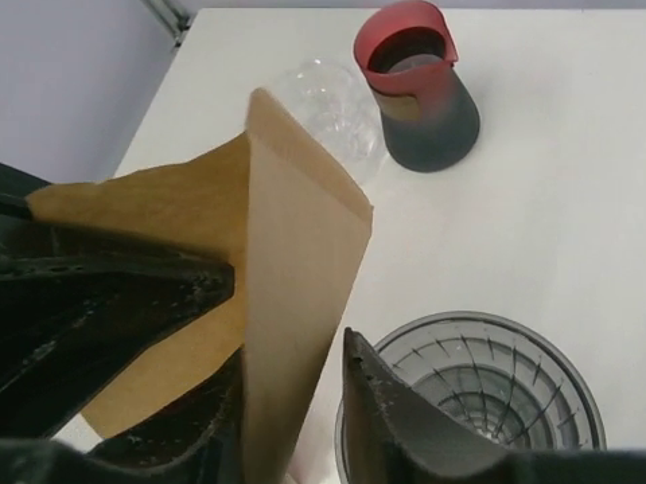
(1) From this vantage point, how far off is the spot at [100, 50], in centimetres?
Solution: 70.8
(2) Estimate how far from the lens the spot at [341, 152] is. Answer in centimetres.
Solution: 54.9
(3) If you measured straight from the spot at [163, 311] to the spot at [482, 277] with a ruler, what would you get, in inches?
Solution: 14.2
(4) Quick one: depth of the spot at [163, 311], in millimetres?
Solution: 123
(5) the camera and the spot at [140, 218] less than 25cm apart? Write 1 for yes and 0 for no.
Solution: 1
